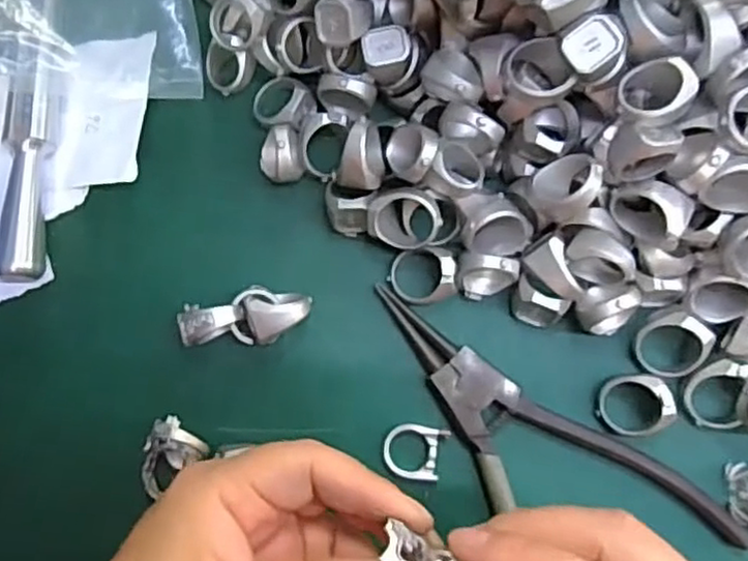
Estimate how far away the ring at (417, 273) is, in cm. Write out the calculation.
Opposite edges: (386, 276), (456, 276)
Actual size ≈ 3.0 cm
Size in the image = 456 - 386 = 70 px
Focal length ≈ 710 px
Depth = focal length × actual size / size in the image = 710 × 3.0 / 70 = 30.4 cm
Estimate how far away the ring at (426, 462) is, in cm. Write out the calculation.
Opposite edges: (384, 437), (449, 437)
Actual size ≈ 2.7 cm
Size in the image = 449 - 384 = 65 px
Depth = focal length × actual size / size in the image = 710 × 2.7 / 65 = 29.5 cm
